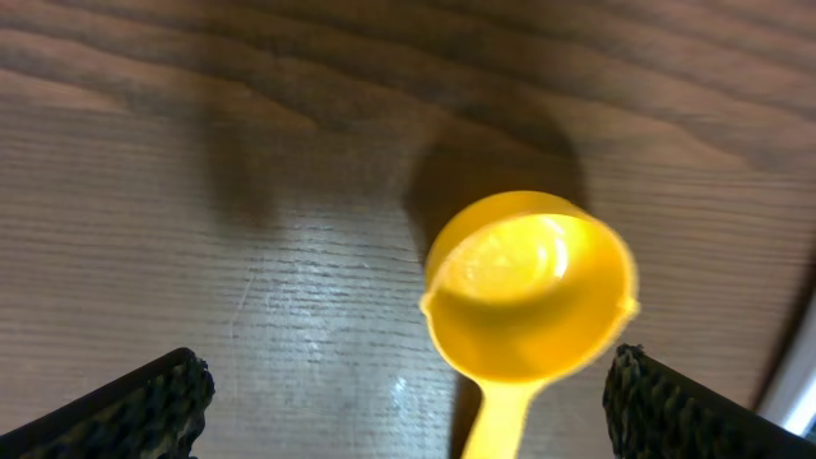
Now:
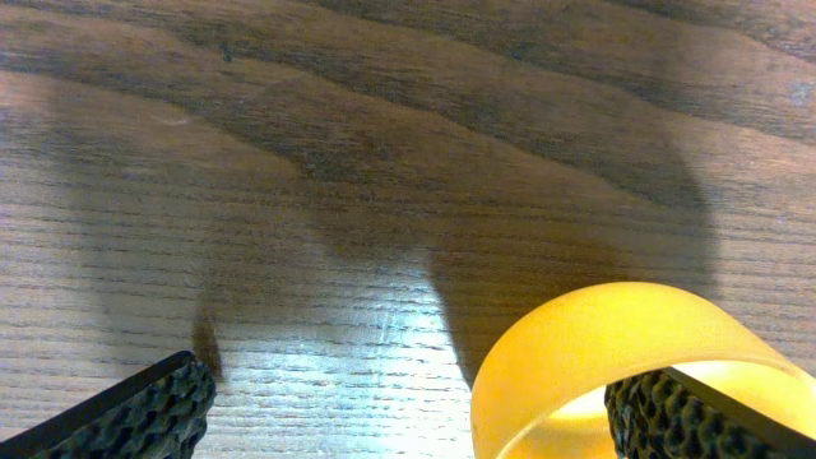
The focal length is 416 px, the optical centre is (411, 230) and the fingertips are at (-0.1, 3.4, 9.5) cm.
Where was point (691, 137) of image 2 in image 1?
[561, 108]
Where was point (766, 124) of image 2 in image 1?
[608, 101]
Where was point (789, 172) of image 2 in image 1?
[628, 132]
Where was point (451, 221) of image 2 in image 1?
[411, 160]
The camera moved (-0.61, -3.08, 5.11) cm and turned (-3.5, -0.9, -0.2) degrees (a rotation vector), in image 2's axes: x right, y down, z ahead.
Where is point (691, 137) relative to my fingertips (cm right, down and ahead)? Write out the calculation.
In image 1: (561, 108)
Lens distortion: small
Without the rotation = (561, 108) rotated by (3.5, 0.9, 0.2) degrees = (572, 80)
Shift in x = 572 − 691 = -119 px
Pixels from centre = 572 − 411 = 161 px
Depth = (focal length × move right − pixels from centre × move ahead) ÷ shift = (416 × (-0.61) − 161 × 5.11) ÷ (-119) = (-253.76 − 822.71) ÷ (-119) = -1076.47 ÷ (-119) = 9.0 cm
Right of the camera = (x − centre x) × depth ÷ focal length = (691 − 411) × 9.0 ÷ 416 = 6.1 cm
Down from the camera = (y − centre y) × depth ÷ focal length = (137 − 230) × 9.0 ÷ 416 = -2.0 cm
From the fingertips = (right, down, depth) − fingertips = (6.1, -2.0, 9.0) − (-0.1, 3.4, 9.5) = (6.2, -5.4, -0.5) cm
Between the fingers? no
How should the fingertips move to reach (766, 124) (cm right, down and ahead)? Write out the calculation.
In image 1: (608, 101)
Lens distortion: small
Without the rotation = (608, 101) rotated by (3.5, 0.9, 0.2) degrees = (621, 72)
Shift in x = 621 − 766 = -145 px
Pixels from centre = 621 − 411 = 210 px
Depth = (focal length × move right − pixels from centre × move ahead) ÷ shift = (416 × (-0.61) − 210 × 5.11) ÷ (-145) = (-253.76 − 1073.1) ÷ (-145) = -1326.86 ÷ (-145) = 9.2 cm
Right of the camera = (x − centre x) × depth ÷ focal length = (766 − 411) × 9.2 ÷ 416 = 7.9 cm
Down from the camera = (y − centre y) × depth ÷ focal length = (124 − 230) × 9.2 ÷ 416 = -2.3 cm
From the fingertips = (right, down, depth) − fingertips = (7.9, -2.3, 9.2) − (-0.1, 3.4, 9.5) = (8.0, -5.7, -0.3) cm
Between the fingers? no
